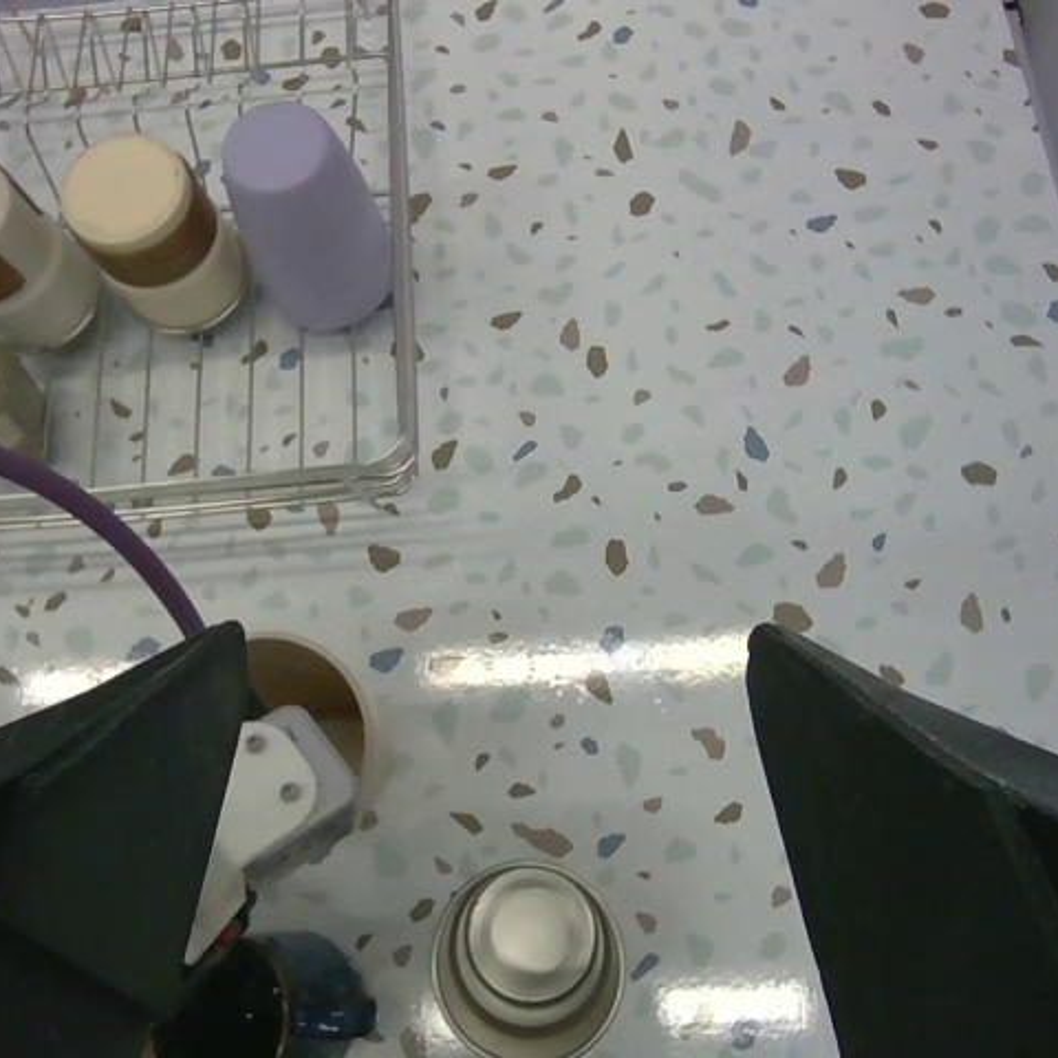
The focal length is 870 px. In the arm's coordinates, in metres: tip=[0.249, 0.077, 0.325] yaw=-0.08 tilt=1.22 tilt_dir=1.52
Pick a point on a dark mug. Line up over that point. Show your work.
Dark mug: pixel (287, 997)
Where the gripper would land: (545, 783)
Offset right in the picture: about -0.101 m
Offset up in the picture: about -0.088 m
Picture right, in the arm's axes = (cos(yaw), sin(yaw)) = (cos(-0.08), sin(-0.08)) = (0.997, -0.080)
Picture up, in the arm's axes = (-sin(yaw), cos(yaw)) = (0.080, 0.997)
Move = offset right * picture right + offset up * picture up = -0.101 * (0.997, -0.080) + (-0.088) * (0.080, 0.997) = (-0.108, -0.080) m
Goal = tip + move = (0.249, 0.077) + (-0.108, -0.080) = (0.141, -0.003) m
Length of the move = sqrt((-0.108)^2 + (-0.080)^2) = 0.134 m
Lined up before moving (within 0.02 m)? 0.134 >= 0.02, so no
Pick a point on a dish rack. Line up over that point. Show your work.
Dish rack: pixel (256, 413)
Where the gripper would land: (545, 783)
Offset right in the picture: about -0.167 m
Offset up in the picture: about 0.211 m
Picture right, in the arm's axes = (cos(yaw), sin(yaw)) = (cos(-0.08), sin(-0.08)) = (0.997, -0.080)
Picture up, in the arm's axes = (-sin(yaw), cos(yaw)) = (0.080, 0.997)
Move = offset right * picture right + offset up * picture up = -0.167 * (0.997, -0.080) + 0.211 * (0.080, 0.997) = (-0.150, 0.224) m
Goal = tip + move = (0.249, 0.077) + (-0.150, 0.224) = (0.099, 0.301) m
Length of the move = sqrt((-0.150)^2 + 0.224^2) = 0.270 m
Lined up before moving (within 0.02 m)? 0.270 >= 0.02, so no
